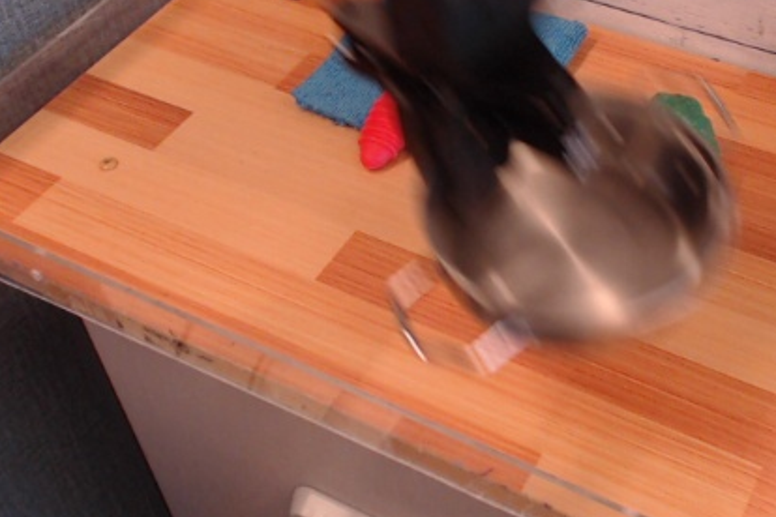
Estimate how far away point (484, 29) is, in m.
0.349
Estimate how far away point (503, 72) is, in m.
0.347
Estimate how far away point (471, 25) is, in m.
0.343
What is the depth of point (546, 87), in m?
0.339
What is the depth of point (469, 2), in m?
0.338
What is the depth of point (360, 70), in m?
0.397
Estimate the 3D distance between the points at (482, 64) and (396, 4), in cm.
3.2
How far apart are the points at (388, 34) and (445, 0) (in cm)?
4.3
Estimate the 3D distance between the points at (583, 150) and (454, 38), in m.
0.053
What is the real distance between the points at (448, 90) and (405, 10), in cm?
3.8
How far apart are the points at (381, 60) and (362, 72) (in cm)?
1.3
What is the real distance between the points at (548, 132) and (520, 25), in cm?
3.7
